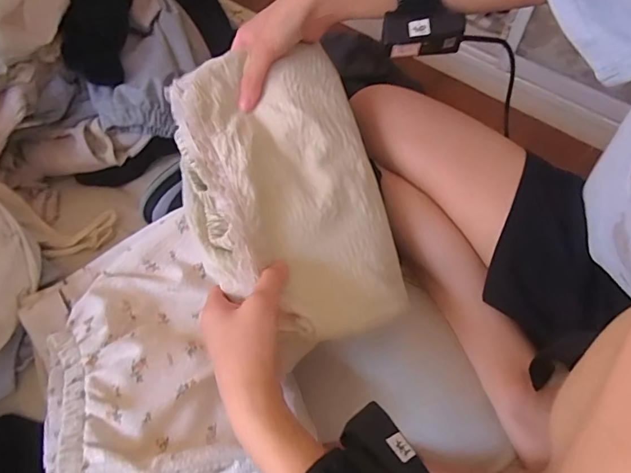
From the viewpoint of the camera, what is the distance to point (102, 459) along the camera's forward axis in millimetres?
306

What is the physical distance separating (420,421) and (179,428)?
231 millimetres

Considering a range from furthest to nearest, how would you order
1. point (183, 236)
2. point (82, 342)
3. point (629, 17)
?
1. point (183, 236)
2. point (82, 342)
3. point (629, 17)

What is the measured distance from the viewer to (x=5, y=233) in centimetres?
42.3

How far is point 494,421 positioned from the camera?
428mm

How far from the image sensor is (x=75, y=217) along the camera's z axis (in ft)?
1.726

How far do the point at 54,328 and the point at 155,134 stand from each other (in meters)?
0.246

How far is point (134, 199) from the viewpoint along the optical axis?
0.555m

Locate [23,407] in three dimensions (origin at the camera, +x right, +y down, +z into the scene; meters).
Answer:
(-0.267, 0.157, 0.405)

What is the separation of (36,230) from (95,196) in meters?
0.078

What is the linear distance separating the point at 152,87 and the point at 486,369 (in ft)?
1.584

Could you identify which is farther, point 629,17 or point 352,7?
point 352,7

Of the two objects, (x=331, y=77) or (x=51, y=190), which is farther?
(x=51, y=190)

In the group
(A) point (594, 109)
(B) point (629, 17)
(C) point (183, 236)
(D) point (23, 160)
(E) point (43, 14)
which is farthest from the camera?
(A) point (594, 109)

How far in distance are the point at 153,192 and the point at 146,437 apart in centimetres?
23.0

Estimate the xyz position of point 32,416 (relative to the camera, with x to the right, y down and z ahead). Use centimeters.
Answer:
(-25.7, 16.4, 40.3)

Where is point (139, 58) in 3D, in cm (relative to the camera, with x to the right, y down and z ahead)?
(-21.7, -21.9, 54.3)

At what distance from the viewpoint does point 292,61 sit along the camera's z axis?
0.426m

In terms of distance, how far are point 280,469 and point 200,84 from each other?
13.10 inches

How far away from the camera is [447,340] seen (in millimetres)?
482

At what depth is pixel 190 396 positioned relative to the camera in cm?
35.6

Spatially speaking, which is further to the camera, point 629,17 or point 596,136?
point 596,136

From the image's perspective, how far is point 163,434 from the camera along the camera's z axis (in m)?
0.339
